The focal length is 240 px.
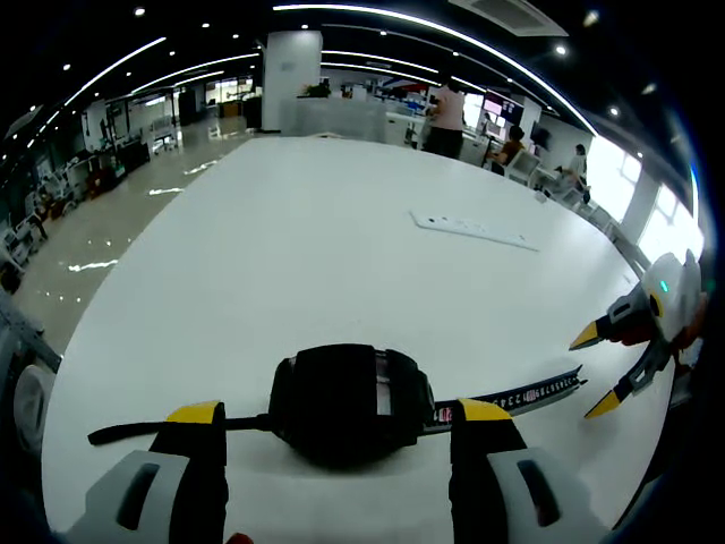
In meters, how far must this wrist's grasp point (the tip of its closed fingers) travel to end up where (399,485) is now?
0.08

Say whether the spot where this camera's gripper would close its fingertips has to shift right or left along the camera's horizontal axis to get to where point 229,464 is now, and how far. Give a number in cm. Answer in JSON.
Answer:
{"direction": "left", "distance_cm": 8.4}

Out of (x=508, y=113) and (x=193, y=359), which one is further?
(x=508, y=113)

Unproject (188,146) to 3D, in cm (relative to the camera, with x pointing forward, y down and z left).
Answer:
(330.1, -274.5, 309.9)

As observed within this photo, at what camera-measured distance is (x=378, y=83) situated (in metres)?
4.13

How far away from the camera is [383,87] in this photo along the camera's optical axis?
4.19 meters

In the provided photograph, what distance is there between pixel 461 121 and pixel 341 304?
310.5cm

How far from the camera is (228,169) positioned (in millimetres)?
455

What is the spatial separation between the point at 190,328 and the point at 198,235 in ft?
0.51

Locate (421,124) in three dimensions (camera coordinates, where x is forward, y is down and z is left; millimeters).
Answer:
(2665, -2286, -1036)

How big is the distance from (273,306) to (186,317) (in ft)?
0.29

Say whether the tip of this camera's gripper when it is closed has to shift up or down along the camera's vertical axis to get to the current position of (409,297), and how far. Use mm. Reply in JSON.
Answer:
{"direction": "up", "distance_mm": 48}

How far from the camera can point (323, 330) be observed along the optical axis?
0.20 metres

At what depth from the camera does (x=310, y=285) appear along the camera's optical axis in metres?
0.24

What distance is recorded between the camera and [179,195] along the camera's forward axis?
35.9 cm

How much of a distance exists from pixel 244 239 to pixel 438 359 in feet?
0.85

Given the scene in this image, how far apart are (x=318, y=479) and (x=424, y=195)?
1.593 feet

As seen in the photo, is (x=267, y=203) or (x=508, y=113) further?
(x=508, y=113)

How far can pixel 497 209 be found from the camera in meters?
0.49

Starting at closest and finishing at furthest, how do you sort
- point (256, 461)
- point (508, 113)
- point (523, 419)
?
point (256, 461), point (523, 419), point (508, 113)

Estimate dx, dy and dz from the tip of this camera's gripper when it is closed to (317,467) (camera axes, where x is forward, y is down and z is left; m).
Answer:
(0.010, 0.061, 0.023)

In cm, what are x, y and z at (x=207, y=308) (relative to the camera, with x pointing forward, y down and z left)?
(20.1, 2.0, 13.4)

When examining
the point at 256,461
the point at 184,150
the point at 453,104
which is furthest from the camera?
the point at 184,150

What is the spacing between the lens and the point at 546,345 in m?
0.21

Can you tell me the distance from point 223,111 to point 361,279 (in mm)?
6261

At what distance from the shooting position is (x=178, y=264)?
9.27 inches

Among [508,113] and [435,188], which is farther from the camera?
[508,113]
